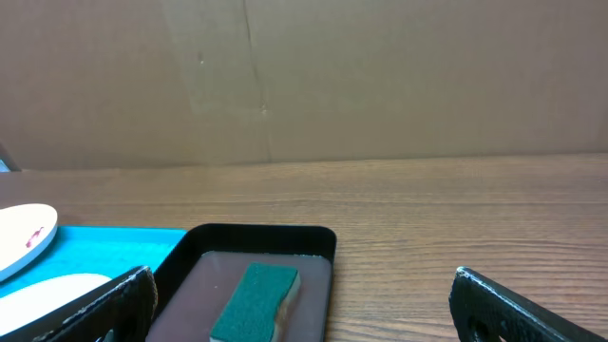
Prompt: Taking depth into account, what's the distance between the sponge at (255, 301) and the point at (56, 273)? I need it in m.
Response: 0.297 m

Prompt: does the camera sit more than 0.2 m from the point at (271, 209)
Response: yep

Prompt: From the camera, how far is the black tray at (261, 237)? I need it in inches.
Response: About 15.0 in from the camera.

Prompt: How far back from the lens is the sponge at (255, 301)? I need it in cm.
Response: It's roughly 28.6 cm from the lens.

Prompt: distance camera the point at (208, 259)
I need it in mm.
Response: Somewhere near 387 mm.

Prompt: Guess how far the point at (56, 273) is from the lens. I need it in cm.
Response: Its depth is about 39.7 cm.

